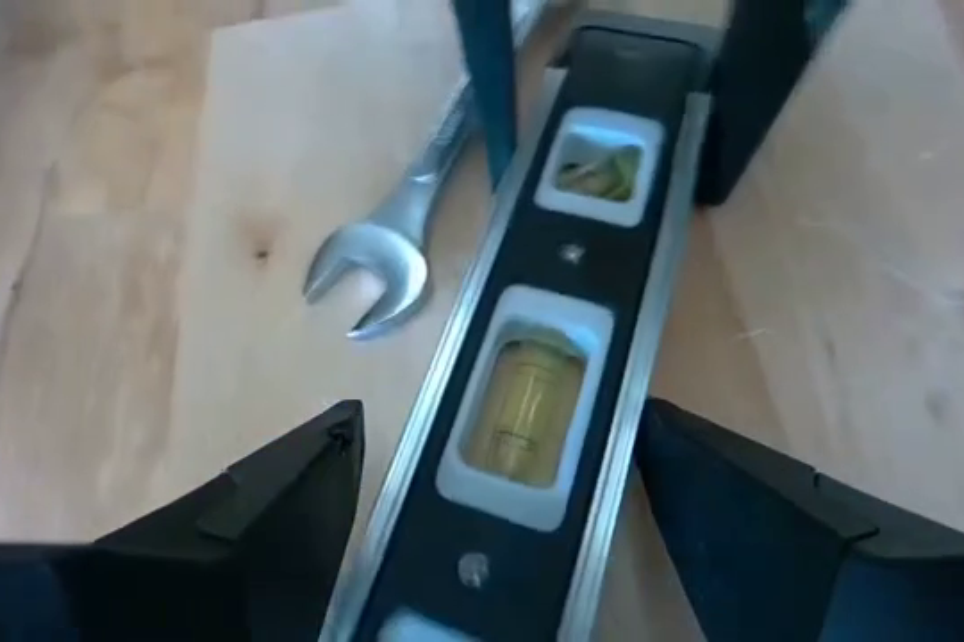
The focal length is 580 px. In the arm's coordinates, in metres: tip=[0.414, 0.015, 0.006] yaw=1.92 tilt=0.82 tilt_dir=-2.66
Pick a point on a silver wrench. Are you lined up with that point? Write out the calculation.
Silver wrench: at (390, 252)
Where the gripper would land, going straight down: (509, 430)
Offset right in the image ≈ -0.027 m
Offset up in the image ≈ 0.047 m
Image right, in the arm's axes = (cos(yaw), sin(yaw)) = (cos(1.92), sin(1.92)) = (-0.342, 0.940)
Image up, in the arm's axes = (-sin(yaw), cos(yaw)) = (-0.940, -0.342)
Move = offset right × image right + offset up × image up = -0.027 × (-0.342, 0.940) + 0.047 × (-0.940, -0.342) = (-0.035, -0.041) m
Goal = tip + move = (0.414, 0.015) + (-0.035, -0.041) = (0.379, -0.026) m
Length of the move = √((-0.035)² + (-0.041)²) = 0.054 m
Lined up (within 0.02 m)? 0.054 ≥ 0.02, so no
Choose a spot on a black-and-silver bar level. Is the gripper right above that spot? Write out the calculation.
Black-and-silver bar level: at (532, 382)
Where the gripper would land, going straight down: (509, 430)
Offset right in the image ≈ 0.005 m
Offset up in the image ≈ 0.010 m
Image right, in the arm's axes = (cos(yaw), sin(yaw)) = (cos(1.92), sin(1.92)) = (-0.342, 0.940)
Image up, in the arm's axes = (-sin(yaw), cos(yaw)) = (-0.940, -0.342)
Move = offset right × image right + offset up × image up = 0.005 × (-0.342, 0.940) + 0.010 × (-0.940, -0.342) = (-0.011, 0.001) m
Goal = tip + move = (0.414, 0.015) + (-0.011, 0.001) = (0.403, 0.016) m
Length of the move = √((-0.011)² + 0.001²) = 0.011 m
Lined up (within 0.02 m)? 0.011 < 0.02, so yes
